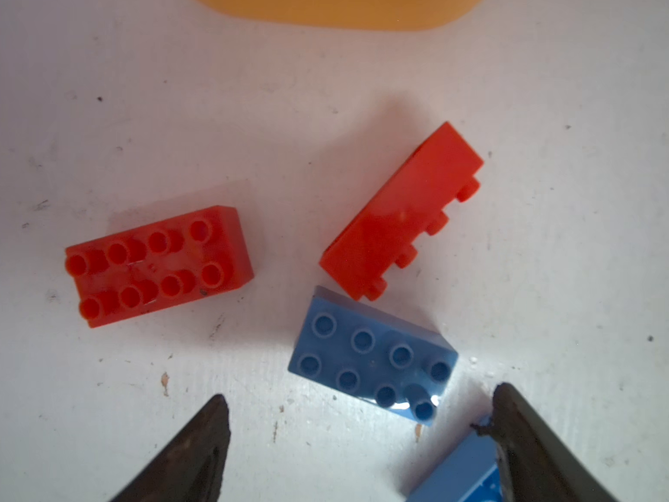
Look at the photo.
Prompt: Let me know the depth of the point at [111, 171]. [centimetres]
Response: Looks like 13.0 cm.

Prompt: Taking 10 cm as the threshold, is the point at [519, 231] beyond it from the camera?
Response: yes

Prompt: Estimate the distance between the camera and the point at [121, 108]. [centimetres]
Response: Looks like 12.7 cm.

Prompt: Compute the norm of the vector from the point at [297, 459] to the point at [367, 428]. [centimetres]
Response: That's roughly 3.7 cm.

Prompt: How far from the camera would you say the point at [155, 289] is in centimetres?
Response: The point at [155, 289] sits about 11.7 cm away.

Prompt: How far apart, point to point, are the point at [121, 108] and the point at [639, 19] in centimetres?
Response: Just about 22.6 cm.

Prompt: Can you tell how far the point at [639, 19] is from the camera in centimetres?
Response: Estimated at 12.2 cm.

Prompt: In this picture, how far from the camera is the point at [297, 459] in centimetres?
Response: Approximately 14.2 cm.

